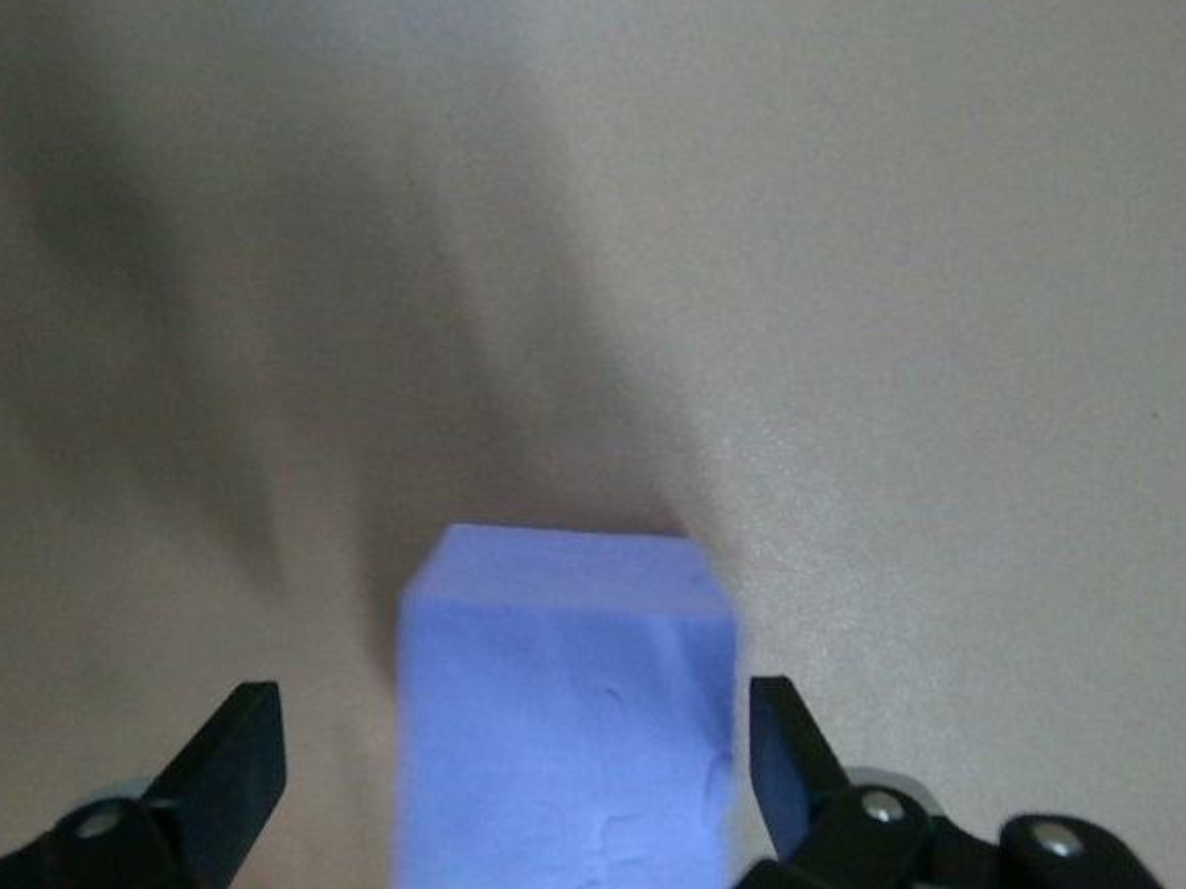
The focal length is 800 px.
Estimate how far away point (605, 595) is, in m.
0.146
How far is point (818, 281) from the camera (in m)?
0.191
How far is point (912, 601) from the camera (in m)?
0.195
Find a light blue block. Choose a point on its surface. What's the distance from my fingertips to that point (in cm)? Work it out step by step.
Where the fingertips would meet: at (518, 689), depth: about 16.4 cm
Light blue block: at (568, 658), depth: about 13.5 cm
Forward = object depth - fingertip depth = 13.5 - 16.4 = -2.9 cm
Right of the fingertips: about 1.0 cm
Down from the fingertips: about -1.6 cm
Total distance = sqrt(forward^2 + right^2 + down^2) = sqrt((-2.9)^2 + 1.0^2 + (-1.6)^2) = 3.5 cm
